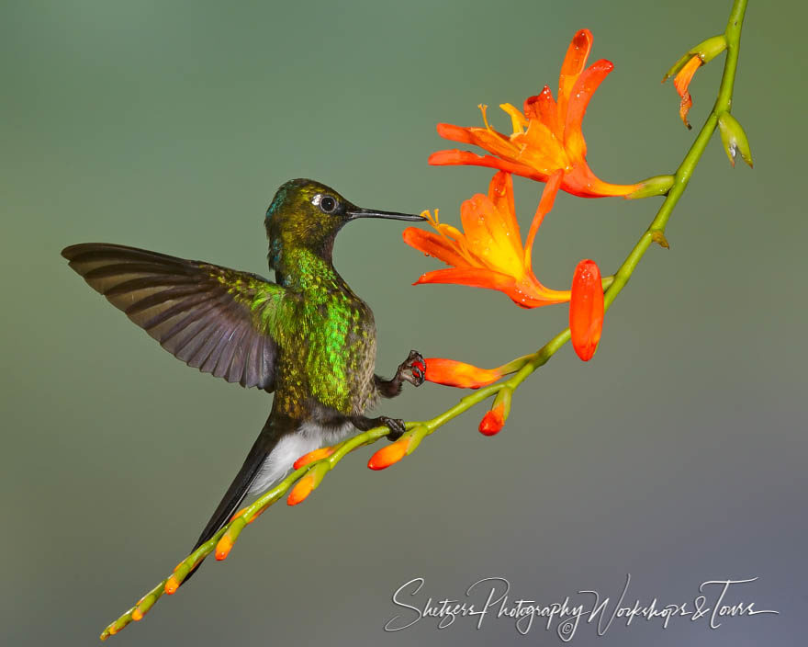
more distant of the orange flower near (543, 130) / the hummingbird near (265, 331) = hummingbird
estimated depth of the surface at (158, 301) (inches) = 10.8
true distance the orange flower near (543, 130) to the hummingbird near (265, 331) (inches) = 3.4
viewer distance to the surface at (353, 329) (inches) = 11.4
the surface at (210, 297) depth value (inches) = 11.2
